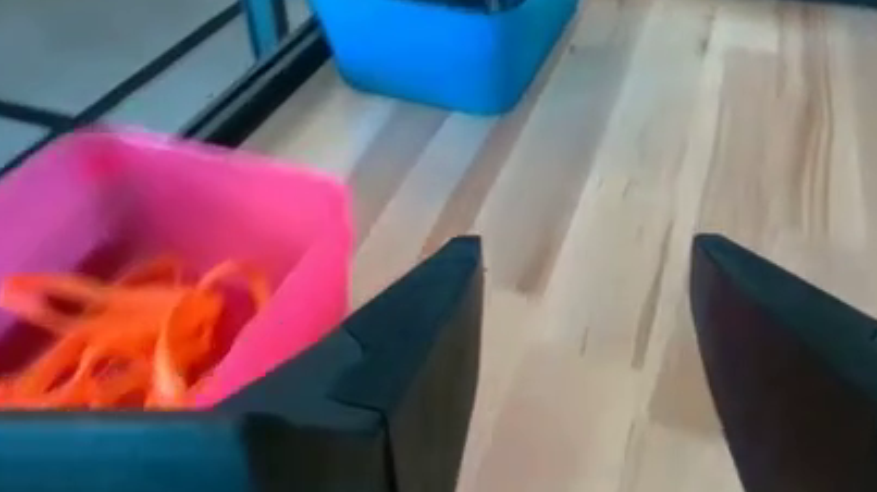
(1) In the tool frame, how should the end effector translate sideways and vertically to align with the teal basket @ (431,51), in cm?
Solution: left 6.5 centimetres, down 2.6 centimetres
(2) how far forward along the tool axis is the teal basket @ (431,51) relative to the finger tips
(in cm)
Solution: ~28.0 centimetres
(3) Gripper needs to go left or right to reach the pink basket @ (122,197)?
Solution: left
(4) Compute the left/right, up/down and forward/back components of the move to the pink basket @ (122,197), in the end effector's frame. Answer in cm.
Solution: left 17.7 centimetres, down 6.1 centimetres, forward 16.4 centimetres
